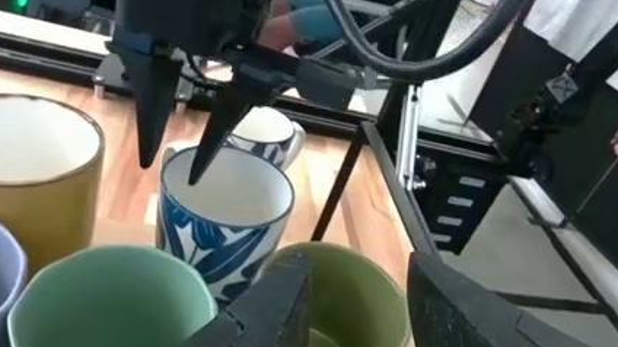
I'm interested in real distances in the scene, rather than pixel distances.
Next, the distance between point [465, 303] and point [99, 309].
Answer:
0.8ft
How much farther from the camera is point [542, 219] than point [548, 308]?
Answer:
2.0ft
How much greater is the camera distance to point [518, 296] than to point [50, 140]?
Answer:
5.6ft
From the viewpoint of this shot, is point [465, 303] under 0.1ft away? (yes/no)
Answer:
no
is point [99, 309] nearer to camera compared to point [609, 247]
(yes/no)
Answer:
yes
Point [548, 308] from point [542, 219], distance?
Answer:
2.4ft
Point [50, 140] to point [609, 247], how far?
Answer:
8.7ft
